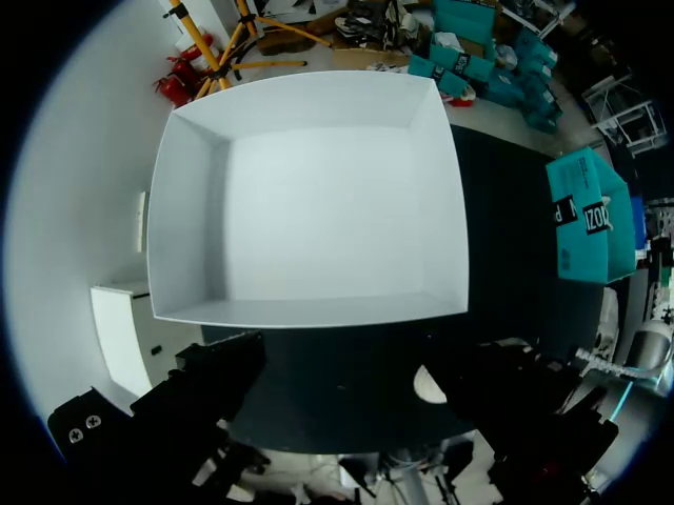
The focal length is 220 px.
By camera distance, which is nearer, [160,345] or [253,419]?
[253,419]

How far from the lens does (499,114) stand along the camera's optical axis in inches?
41.88

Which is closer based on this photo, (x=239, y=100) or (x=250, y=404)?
(x=239, y=100)

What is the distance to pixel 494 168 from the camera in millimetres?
344

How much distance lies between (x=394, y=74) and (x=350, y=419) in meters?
0.560

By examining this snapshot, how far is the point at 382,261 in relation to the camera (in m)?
0.344

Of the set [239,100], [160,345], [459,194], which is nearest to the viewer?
[459,194]

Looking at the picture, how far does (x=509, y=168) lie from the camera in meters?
0.344

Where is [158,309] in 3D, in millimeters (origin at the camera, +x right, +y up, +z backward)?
(-247, -69, -216)

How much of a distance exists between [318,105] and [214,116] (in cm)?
16.5

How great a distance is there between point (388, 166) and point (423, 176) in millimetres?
68

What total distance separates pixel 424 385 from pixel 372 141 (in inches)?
16.57

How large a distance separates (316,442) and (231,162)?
581 mm

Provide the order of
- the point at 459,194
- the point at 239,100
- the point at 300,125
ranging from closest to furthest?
1. the point at 459,194
2. the point at 239,100
3. the point at 300,125

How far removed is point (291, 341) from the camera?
0.345 metres

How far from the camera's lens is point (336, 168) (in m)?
0.340

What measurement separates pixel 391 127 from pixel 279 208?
0.790 ft

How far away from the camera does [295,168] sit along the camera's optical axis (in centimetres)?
33.9

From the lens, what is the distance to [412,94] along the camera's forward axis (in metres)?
0.236

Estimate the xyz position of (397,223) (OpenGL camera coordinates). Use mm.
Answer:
(86, 55, -343)

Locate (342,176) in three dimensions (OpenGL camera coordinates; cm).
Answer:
(0.0, 13.1, -34.0)

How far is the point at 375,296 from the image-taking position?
1.132 feet
